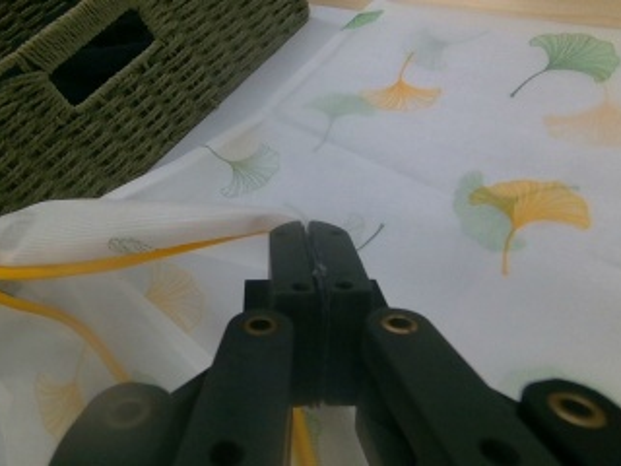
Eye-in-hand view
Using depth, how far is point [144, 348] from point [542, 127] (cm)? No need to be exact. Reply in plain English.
The segment joining point [144, 348] and point [542, 127] has a length of 26 cm.
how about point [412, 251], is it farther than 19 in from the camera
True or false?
false
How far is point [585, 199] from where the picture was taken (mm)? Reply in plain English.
The range from the camera to point [585, 199] is 226 mm.
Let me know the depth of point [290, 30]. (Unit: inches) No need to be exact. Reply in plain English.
The range from the camera to point [290, 30] is 15 in.
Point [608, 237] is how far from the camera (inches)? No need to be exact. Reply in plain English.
The camera is separated from point [608, 237] by 8 in.
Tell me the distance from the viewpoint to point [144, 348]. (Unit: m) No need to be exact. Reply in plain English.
The depth of point [144, 348] is 0.22 m.
